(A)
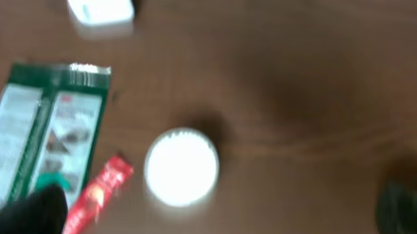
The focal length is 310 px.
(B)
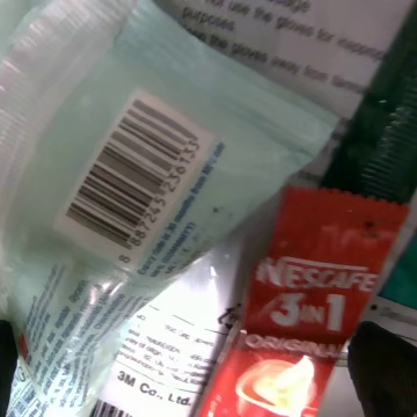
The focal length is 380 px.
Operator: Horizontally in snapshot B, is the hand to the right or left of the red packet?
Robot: Left
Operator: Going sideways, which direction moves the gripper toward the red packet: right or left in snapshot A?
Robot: Left
